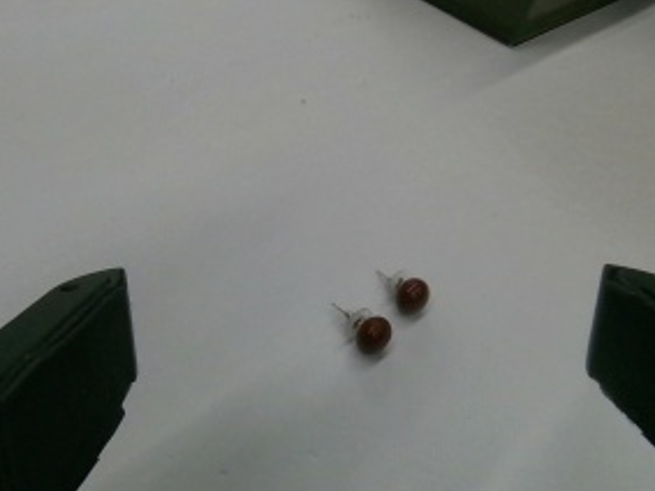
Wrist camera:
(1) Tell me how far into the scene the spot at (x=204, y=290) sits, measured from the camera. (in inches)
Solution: 6.2 inches.
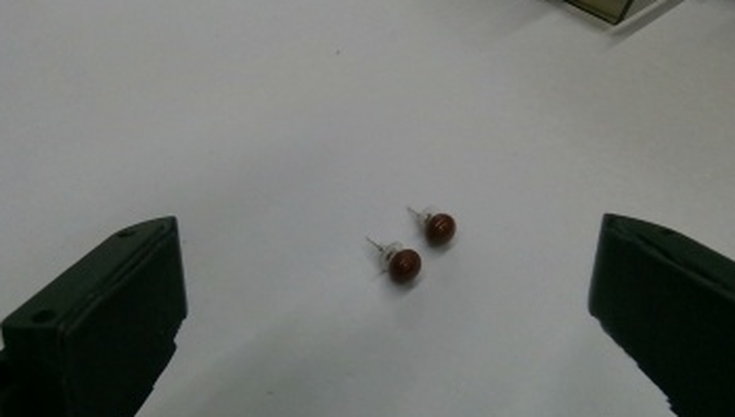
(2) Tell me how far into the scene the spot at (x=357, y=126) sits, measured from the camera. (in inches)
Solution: 7.6 inches.
